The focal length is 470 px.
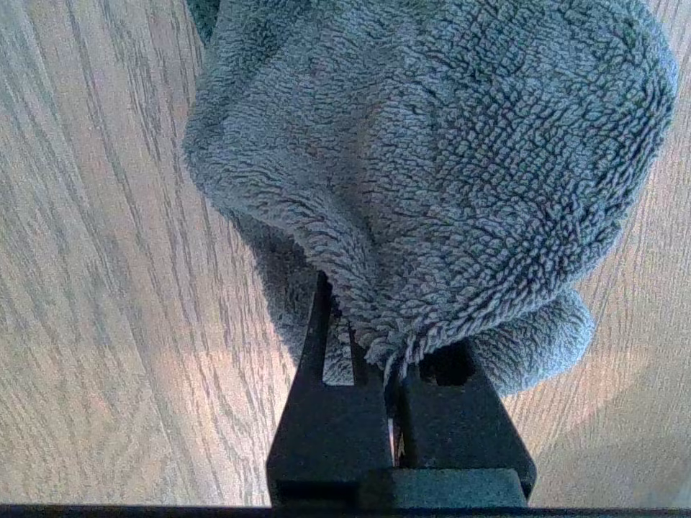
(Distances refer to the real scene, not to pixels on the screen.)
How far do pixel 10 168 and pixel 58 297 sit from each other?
0.06m

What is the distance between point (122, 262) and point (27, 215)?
0.04 m

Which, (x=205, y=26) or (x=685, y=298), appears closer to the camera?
(x=205, y=26)

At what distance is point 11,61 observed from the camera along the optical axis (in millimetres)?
149

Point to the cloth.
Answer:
(434, 166)

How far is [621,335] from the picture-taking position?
280mm

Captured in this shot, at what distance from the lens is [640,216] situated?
0.23 m

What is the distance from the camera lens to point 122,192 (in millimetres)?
178

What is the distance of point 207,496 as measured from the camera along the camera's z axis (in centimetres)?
28.4

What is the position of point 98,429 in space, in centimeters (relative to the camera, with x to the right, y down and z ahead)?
(-12.9, 8.9, 23.8)

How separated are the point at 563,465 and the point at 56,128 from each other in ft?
1.22

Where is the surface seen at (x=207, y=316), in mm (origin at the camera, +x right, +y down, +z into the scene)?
(-64, 27, 216)

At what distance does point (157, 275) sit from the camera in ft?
0.66

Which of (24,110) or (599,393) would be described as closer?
(24,110)

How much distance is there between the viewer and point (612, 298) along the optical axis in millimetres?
262

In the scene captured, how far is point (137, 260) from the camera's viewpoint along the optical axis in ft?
0.64

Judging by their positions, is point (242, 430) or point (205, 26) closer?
point (205, 26)

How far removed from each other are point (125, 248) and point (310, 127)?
110 millimetres
